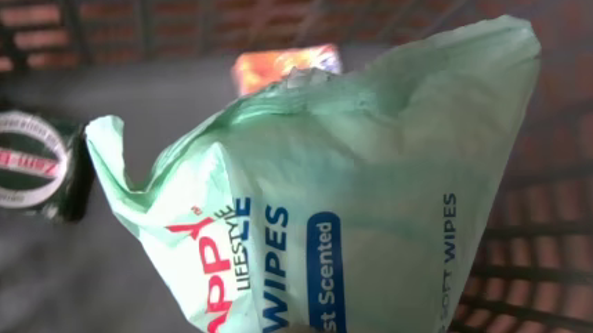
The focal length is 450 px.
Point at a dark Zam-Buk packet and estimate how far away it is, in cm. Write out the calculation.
Pixel: (22, 169)
Opposite edges: (12, 210), (36, 114)
Apparent size = √((36 − 12)² + (210 − 114)²) = 99 px
True size ≈ 6.0 cm
Distance = focal length × true size ÷ apparent size = 450 × 6.0 ÷ 99 = 27.3 cm
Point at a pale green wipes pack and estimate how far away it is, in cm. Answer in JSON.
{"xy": [304, 216], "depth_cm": 8.1}
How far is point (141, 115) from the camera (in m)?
0.309
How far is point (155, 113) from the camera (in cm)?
31.2
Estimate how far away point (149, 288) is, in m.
0.308
